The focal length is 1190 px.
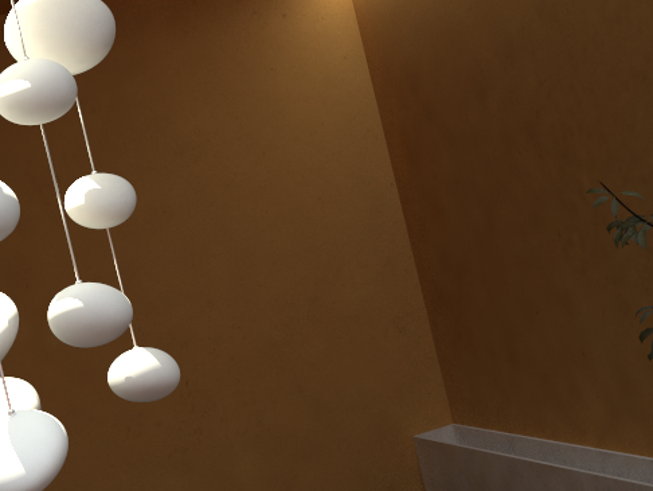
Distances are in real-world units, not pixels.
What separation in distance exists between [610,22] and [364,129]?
7.19 feet

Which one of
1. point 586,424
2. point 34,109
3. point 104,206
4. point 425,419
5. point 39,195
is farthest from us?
point 425,419

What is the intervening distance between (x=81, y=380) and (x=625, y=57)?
3.04 m

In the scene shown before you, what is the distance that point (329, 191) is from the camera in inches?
251

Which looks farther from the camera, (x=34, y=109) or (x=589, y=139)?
(x=589, y=139)

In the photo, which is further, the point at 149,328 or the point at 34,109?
the point at 149,328

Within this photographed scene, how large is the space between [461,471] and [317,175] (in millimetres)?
1703

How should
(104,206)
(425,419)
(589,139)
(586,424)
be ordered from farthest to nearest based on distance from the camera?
(425,419) > (586,424) > (589,139) > (104,206)

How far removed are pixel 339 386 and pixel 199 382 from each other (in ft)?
2.50

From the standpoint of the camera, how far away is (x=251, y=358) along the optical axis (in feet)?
20.2

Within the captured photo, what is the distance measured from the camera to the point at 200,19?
6.19m

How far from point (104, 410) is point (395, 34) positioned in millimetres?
2405

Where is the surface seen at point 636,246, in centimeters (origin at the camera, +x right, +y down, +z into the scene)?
(120, 0, 465)

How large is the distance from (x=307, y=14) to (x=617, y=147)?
7.66 ft

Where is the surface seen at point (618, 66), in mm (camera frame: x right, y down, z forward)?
(1094, -670, 4484)

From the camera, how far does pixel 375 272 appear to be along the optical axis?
6.44m

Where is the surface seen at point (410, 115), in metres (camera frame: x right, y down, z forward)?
(0.43, -0.68, 6.17)

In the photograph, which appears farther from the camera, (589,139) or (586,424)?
(586,424)

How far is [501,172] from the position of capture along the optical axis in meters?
5.45

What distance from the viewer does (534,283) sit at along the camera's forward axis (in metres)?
5.42

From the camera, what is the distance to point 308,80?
6.38 metres

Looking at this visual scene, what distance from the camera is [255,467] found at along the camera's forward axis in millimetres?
6143

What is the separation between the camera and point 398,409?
6.44 metres
